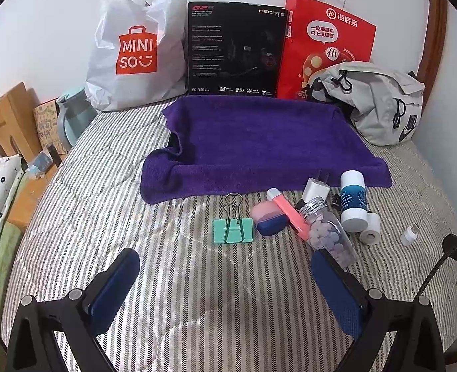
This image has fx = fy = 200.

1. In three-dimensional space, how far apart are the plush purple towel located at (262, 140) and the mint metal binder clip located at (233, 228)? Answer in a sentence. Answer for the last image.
The real-world distance between the plush purple towel located at (262, 140) and the mint metal binder clip located at (233, 228) is approximately 179 mm.
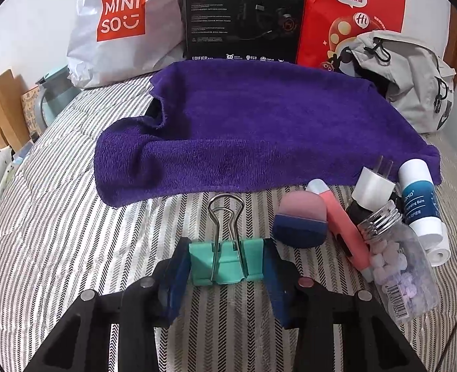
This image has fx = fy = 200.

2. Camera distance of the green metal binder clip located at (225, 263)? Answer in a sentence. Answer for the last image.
The depth at the green metal binder clip located at (225, 263) is 109 mm.
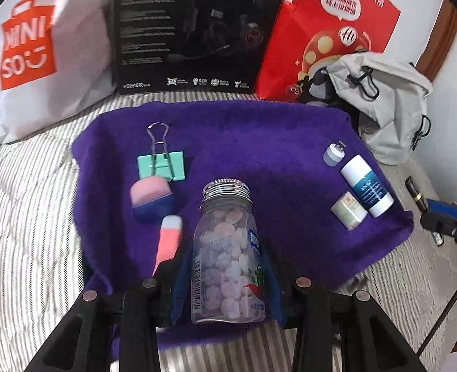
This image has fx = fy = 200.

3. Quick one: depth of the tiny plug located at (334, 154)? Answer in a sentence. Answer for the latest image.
The distance from the camera to the tiny plug located at (334, 154) is 226 mm.
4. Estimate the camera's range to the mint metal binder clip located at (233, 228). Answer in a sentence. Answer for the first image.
The mint metal binder clip located at (233, 228) sits 211 mm from the camera.
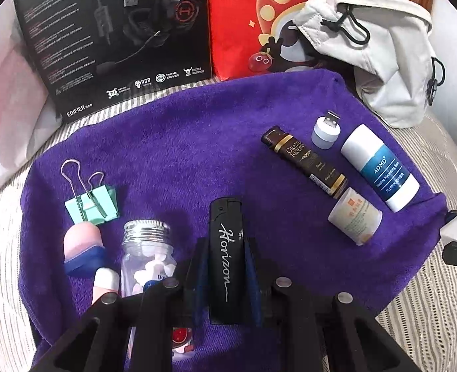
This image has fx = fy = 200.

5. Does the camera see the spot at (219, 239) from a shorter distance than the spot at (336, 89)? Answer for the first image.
yes
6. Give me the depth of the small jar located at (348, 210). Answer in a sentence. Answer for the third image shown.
The depth at the small jar located at (348, 210) is 177 mm.
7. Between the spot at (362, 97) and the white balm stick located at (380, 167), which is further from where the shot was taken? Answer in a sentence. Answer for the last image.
Of the white balm stick located at (380, 167) and the spot at (362, 97), the one sitting further away is the spot at (362, 97).
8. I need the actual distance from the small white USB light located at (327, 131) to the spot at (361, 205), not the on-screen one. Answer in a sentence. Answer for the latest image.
Between the small white USB light located at (327, 131) and the spot at (361, 205), the distance is 73 mm.
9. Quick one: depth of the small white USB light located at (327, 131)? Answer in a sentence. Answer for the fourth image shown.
The estimated depth of the small white USB light located at (327, 131) from the camera is 155 mm.
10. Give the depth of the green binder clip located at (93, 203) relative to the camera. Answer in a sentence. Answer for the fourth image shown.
The z-distance from the camera to the green binder clip located at (93, 203) is 126 mm.
